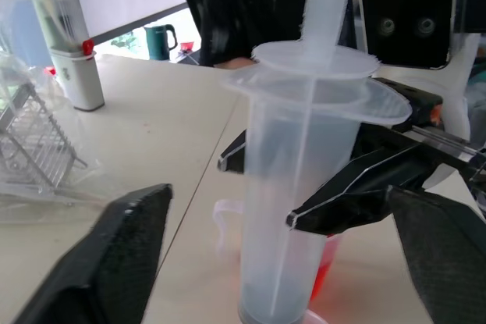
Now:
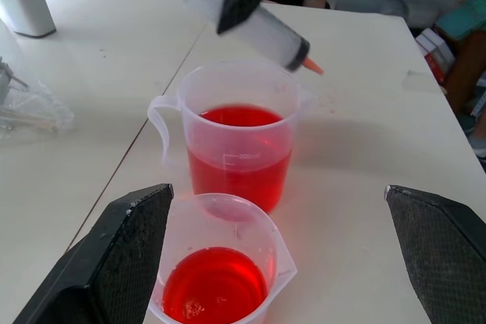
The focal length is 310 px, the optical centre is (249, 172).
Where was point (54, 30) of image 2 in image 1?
[103, 104]
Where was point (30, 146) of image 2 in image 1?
[87, 223]
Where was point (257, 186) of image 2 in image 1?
hidden
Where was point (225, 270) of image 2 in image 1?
out of view
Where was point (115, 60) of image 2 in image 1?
[159, 136]
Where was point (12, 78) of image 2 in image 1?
[76, 158]
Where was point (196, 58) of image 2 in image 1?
[232, 136]
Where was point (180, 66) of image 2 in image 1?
[217, 144]
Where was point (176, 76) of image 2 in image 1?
[214, 154]
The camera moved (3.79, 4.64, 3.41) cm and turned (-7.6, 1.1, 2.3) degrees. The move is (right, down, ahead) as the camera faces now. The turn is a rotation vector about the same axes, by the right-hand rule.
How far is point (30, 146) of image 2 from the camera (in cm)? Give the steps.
In image 1: (87, 223)
Lens distortion: small
Corrected for the turn = (87, 223) rotated by (7.6, -1.1, -2.3) degrees = (83, 188)
Shift in x = 83 - 30 = 53 px
Pixels from centre = 83 - 249 = -166 px
Depth = (focal length * move right - pixels from centre * move ahead) / shift = (310 * 3.79 - (-166) * 3.41) / 53 = (1174.9 - (-566.06)) / 53 = 1740.96 / 53 = 32.8 cm
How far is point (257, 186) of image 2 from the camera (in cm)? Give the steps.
In image 1: hidden, so can't triangulate
Estimated depth ≈ 24.3 cm
